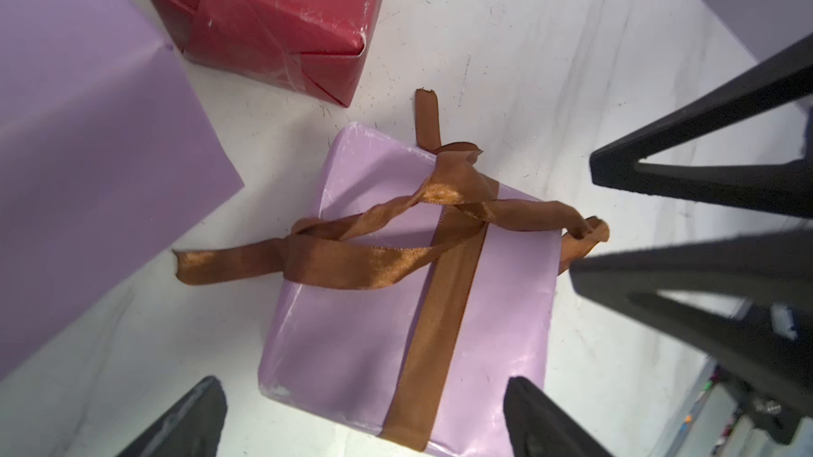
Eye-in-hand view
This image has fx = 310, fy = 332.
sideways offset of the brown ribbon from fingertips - Left: 0.024m.
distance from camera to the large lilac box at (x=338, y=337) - 0.137m.
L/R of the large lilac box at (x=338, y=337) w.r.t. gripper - Left.
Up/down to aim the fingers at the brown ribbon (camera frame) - Up.
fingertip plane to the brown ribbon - 0.055m.
